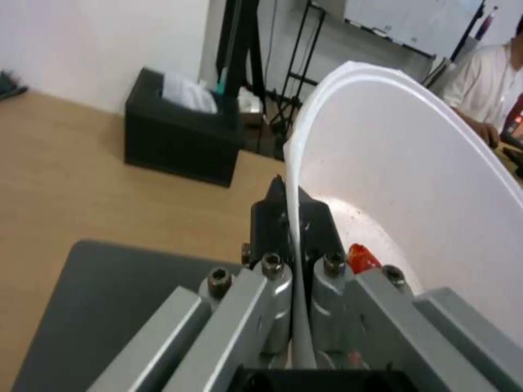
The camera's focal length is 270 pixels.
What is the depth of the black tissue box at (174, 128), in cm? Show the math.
Physical size ≈ 19.5 cm
Edge pixels: (125, 112), (238, 149)
Size in pixels = sqrt((238 - 125)^2 + (149 - 112)^2) = 119 px
Depth = focal length * physical size / size in pixels = 270 * 19.5 / 119 = 44.2 cm
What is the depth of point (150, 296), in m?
0.353
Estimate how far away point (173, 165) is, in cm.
49.5
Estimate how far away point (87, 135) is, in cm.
49.9
